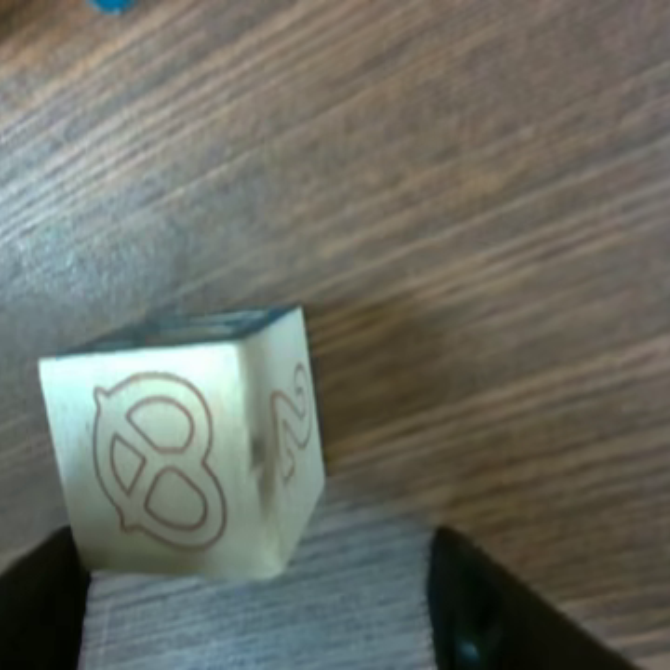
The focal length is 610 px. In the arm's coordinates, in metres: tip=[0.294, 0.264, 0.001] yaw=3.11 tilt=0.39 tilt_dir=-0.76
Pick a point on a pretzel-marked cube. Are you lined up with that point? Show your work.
Pretzel-marked cube: pixel (181, 447)
Going straight down, the gripper lands at: (276, 522)
Gap right in the picture ≈ -0.003 m
Gap up in the picture ≈ 0.025 m
Picture right, in the arm's axes = (cos(yaw), sin(yaw)) = (cos(3.11), sin(3.11)) = (-1.000, 0.032)
Picture up, in the arm's axes = (-sin(yaw), cos(yaw)) = (-0.032, -1.000)
Move = gap right × picture right + gap up × picture up = -0.003 × (-1.000, 0.032) + 0.025 × (-0.032, -1.000) = (0.002, -0.025) m
New position = tip + move = (0.294, 0.264) + (0.002, -0.025) = (0.296, 0.239) m
Length of the move = √(0.002² + (-0.025)²) = 0.025 m
Lined up (within 0.02 m)? 0.025 ≥ 0.02, so no
